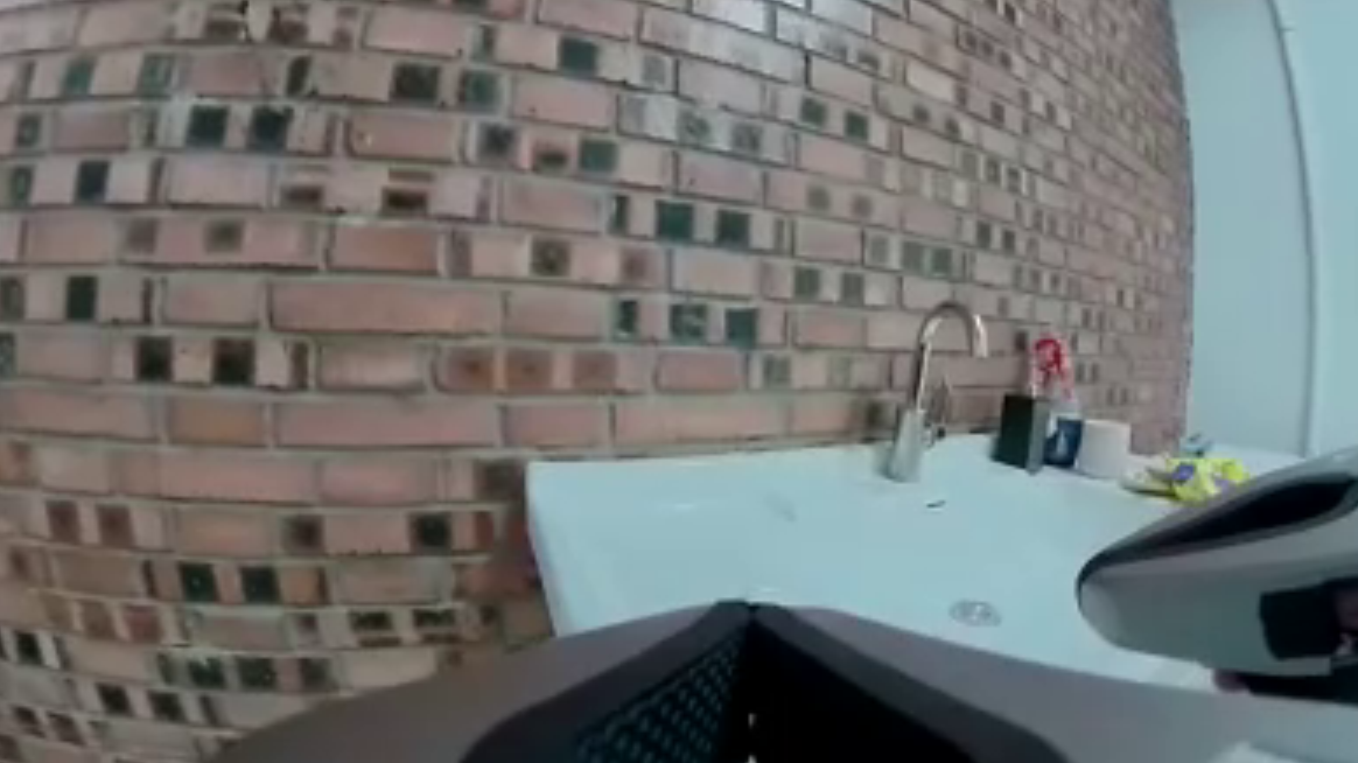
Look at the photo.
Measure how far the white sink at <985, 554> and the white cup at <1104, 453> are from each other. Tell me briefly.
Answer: Somewhere around 47.4 cm.
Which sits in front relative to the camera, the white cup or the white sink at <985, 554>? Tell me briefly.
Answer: Closer: the white sink
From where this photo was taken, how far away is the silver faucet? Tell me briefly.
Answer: Roughly 72.2 cm from the viewpoint.
